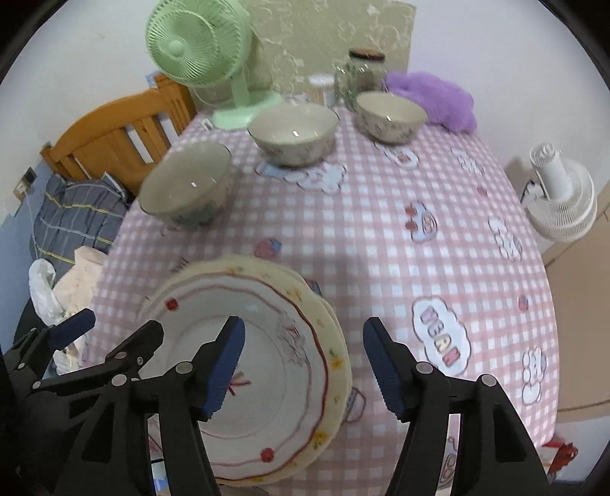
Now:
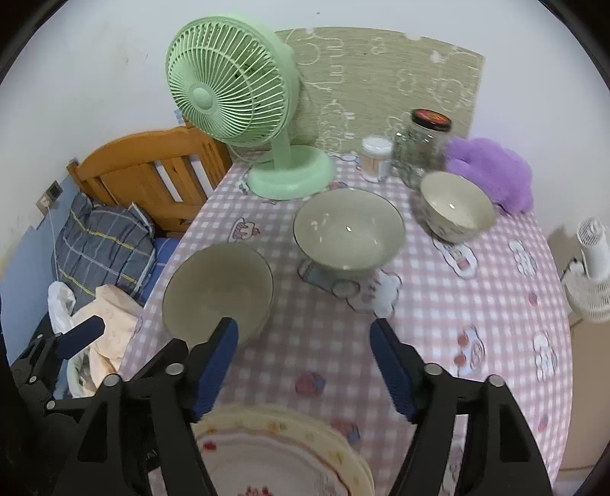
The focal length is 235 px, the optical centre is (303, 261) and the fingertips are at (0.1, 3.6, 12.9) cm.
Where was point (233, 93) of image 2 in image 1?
[201, 41]
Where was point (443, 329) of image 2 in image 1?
[389, 202]
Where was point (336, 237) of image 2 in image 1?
[286, 135]
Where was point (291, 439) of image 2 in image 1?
[248, 276]
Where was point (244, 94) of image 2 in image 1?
[209, 40]
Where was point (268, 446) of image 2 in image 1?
[227, 286]
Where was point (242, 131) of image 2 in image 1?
[207, 71]
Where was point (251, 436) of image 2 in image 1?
[210, 280]
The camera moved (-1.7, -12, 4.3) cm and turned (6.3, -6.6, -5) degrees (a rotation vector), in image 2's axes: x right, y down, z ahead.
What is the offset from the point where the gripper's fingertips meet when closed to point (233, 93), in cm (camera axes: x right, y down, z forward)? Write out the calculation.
Match in image 1: (201, 41)
Lens distortion: too large to triangulate
Depth ≈ 20.8 cm
Right of the camera ≈ -7.9 cm
Down from the camera ≈ -19.0 cm
From the fingertips = (right, down, depth) - fingertips = (-7.9, -19.0, 20.8) - (0.1, 3.6, 12.9) = (-8.0, -22.6, 7.9) cm
Would closing now pinch that exact spot? no
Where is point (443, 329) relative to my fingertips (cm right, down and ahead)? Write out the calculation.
Match in image 1: (389, 202)
Lens distortion: too large to triangulate
Depth ≈ 24.1 cm
Right of the camera ≈ 17.1 cm
Down from the camera ≈ 8.3 cm
From the fingertips = (right, down, depth) - fingertips = (17.1, 8.3, 24.1) - (0.1, 3.6, 12.9) = (17.0, 4.7, 11.2) cm
Would closing now pinch that exact spot? no
